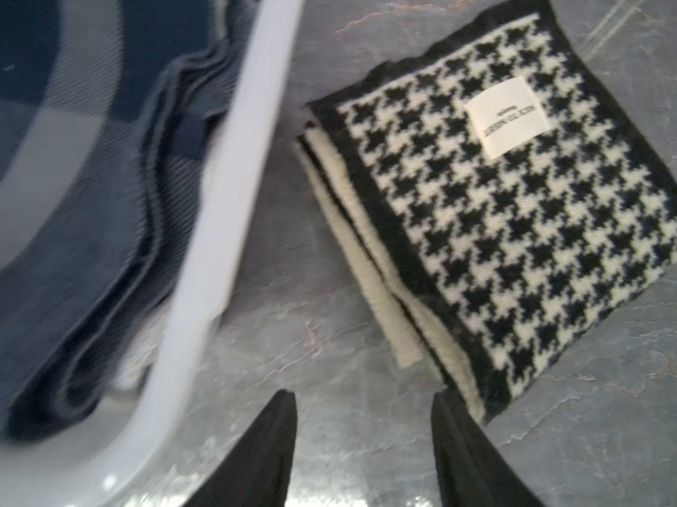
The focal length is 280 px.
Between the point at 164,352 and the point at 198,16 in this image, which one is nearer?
the point at 164,352

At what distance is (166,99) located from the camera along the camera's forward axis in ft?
0.437

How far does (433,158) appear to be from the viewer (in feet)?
0.575

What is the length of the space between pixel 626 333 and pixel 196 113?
302 mm

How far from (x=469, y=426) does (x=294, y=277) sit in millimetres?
149

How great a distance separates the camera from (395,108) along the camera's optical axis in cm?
18.4

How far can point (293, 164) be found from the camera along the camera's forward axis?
0.221m

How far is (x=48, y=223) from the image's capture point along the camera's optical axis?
142mm

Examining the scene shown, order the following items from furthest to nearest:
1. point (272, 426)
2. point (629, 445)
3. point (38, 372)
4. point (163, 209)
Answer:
point (629, 445) > point (163, 209) > point (38, 372) > point (272, 426)

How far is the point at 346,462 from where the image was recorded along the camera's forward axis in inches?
7.09

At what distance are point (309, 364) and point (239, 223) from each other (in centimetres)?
12.1

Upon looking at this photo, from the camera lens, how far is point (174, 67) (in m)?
0.135

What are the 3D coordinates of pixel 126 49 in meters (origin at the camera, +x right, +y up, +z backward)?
(-0.111, 0.101, -0.157)

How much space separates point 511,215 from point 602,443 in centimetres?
15.7

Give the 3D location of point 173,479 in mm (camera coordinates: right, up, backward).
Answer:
(-99, -127, -181)

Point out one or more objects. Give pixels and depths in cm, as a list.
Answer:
- black-and-white houndstooth cloth (502, 210): 16.7 cm
- scarf (40, 174): 15.1 cm

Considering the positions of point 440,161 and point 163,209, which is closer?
point 163,209

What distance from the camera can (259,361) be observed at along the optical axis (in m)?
0.193
